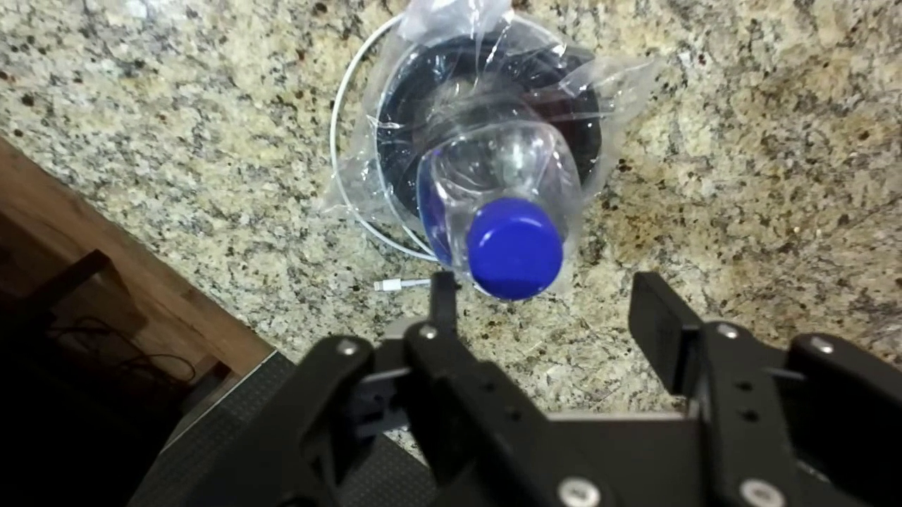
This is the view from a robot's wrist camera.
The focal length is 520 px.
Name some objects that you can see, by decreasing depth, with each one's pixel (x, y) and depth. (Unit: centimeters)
- white charging cable: [426, 253]; 34.0 cm
- black round container: [411, 124]; 27.7 cm
- clear plastic bag: [468, 105]; 25.1 cm

